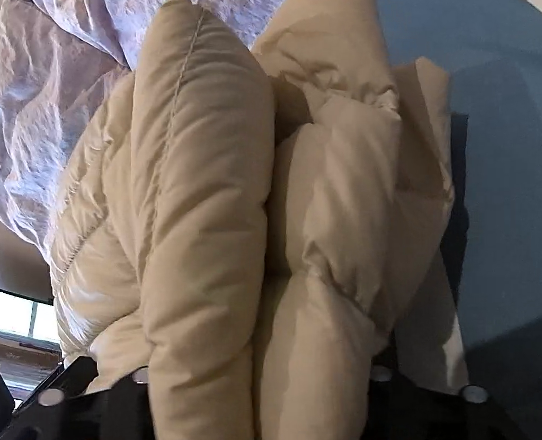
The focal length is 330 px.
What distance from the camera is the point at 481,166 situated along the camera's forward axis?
0.357 ft

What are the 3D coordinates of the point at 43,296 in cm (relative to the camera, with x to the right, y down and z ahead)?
(-88.0, 29.1, 102.1)

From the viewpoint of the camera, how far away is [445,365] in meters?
0.10

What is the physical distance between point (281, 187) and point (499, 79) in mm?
115

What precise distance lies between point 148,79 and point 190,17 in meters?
0.02

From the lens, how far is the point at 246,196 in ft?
0.23

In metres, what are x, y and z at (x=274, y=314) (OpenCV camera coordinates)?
(0.001, 0.021, 0.069)

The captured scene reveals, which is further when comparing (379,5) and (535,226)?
(379,5)

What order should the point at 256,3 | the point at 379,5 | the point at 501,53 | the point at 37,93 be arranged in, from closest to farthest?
1. the point at 501,53
2. the point at 379,5
3. the point at 256,3
4. the point at 37,93

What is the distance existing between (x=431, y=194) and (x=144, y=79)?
0.09 meters

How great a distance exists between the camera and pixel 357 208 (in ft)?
0.23

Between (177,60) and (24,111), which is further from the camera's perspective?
(24,111)

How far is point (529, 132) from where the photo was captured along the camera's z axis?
0.307ft

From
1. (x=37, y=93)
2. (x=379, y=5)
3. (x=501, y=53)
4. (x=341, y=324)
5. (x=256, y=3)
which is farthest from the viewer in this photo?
(x=37, y=93)

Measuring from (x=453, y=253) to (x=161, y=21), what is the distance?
0.12 m

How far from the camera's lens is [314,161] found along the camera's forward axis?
74 mm

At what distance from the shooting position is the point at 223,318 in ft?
0.21

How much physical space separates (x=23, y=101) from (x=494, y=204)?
575 mm

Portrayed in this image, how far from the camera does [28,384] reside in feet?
7.66

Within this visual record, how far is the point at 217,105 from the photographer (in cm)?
7.1

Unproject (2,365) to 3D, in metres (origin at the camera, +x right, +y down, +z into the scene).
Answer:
(-2.631, 1.407, 2.160)

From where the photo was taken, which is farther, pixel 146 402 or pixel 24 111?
pixel 24 111

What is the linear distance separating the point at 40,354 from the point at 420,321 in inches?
139.53
